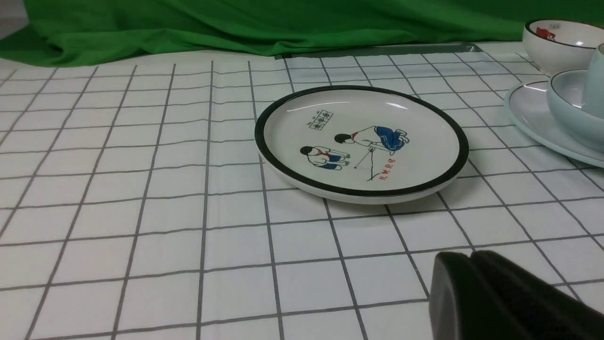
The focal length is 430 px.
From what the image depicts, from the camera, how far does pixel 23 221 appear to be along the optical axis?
31.4 cm

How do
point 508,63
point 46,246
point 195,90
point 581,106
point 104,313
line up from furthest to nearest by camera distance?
point 508,63 > point 195,90 > point 581,106 > point 46,246 > point 104,313

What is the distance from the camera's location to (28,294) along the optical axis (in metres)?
0.26

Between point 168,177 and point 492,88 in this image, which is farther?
point 492,88

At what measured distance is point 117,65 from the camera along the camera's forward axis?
1.747 feet

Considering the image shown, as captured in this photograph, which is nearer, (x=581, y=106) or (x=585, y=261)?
(x=585, y=261)

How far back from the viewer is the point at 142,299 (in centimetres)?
26.2

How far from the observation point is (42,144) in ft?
1.29

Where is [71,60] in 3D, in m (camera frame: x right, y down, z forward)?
(-0.286, -0.143, 0.530)

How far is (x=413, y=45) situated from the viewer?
617 millimetres

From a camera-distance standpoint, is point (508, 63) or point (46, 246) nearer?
point (46, 246)

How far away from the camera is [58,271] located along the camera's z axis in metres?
0.28

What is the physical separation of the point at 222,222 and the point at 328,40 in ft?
1.18

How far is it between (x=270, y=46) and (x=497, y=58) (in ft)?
1.02

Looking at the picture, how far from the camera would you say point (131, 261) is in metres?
0.28

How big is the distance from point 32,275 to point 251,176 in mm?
169

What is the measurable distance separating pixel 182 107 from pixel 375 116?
20.4cm

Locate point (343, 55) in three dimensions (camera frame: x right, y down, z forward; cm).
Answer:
(5.4, -16.2, 57.8)

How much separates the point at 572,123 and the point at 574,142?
2.4 cm

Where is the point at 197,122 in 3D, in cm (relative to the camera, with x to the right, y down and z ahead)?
(-10.6, -5.3, 43.0)

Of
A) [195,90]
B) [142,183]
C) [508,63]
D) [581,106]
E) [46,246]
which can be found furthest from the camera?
[508,63]

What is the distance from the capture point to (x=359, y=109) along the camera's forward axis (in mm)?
445

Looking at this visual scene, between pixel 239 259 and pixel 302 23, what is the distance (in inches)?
15.71
